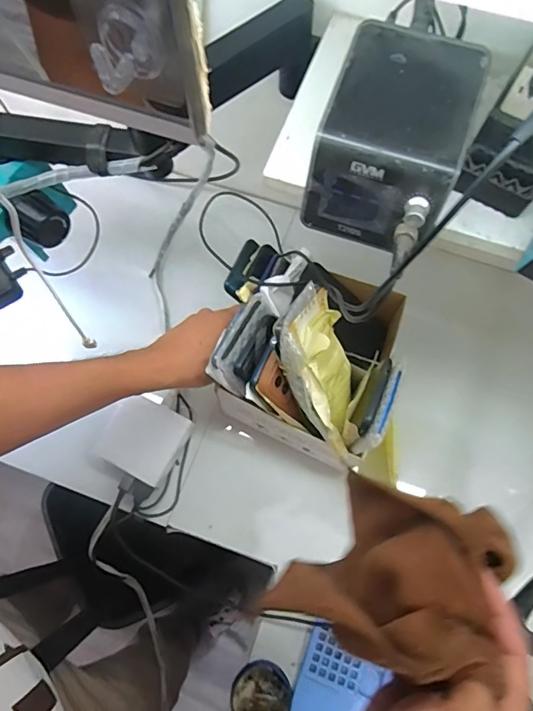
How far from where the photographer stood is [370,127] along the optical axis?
0.283 m

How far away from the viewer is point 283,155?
378 millimetres

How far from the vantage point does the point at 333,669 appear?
47.7cm

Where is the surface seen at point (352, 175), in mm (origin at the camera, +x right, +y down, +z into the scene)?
(55, -116, 295)

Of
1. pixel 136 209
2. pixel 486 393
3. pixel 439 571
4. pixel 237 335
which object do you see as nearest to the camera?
pixel 439 571

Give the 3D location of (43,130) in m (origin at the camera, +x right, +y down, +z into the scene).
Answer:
(-0.205, -0.207, 0.421)

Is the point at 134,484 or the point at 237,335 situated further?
the point at 134,484

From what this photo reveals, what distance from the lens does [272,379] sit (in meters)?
0.451

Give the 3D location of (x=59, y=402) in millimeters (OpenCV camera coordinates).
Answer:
(-180, 41, 397)

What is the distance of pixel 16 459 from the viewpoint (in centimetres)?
55.3

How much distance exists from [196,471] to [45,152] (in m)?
0.380

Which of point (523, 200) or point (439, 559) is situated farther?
point (523, 200)

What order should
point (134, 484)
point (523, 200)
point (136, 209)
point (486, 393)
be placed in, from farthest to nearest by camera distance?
1. point (136, 209)
2. point (486, 393)
3. point (134, 484)
4. point (523, 200)

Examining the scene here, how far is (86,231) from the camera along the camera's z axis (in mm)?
621

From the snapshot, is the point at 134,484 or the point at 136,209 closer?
the point at 134,484

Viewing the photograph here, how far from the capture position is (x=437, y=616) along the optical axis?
0.263 meters

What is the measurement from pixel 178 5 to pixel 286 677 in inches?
22.33

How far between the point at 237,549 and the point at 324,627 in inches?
4.85

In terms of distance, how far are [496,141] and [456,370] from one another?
332mm

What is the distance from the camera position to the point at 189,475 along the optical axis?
0.560 m

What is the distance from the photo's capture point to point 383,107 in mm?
286

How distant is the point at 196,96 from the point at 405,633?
294mm

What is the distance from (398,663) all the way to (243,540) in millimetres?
299
